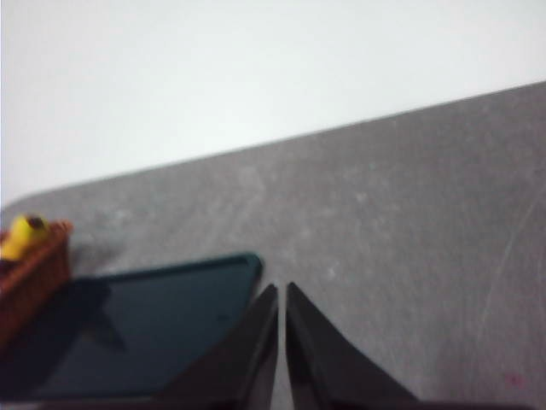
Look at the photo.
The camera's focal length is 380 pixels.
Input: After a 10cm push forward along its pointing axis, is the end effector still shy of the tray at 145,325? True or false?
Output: true
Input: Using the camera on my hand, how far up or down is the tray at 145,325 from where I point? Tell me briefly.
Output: Approximately 17.1cm down.
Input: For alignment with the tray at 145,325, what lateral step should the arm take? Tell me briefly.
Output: Approximately 12.9cm left.
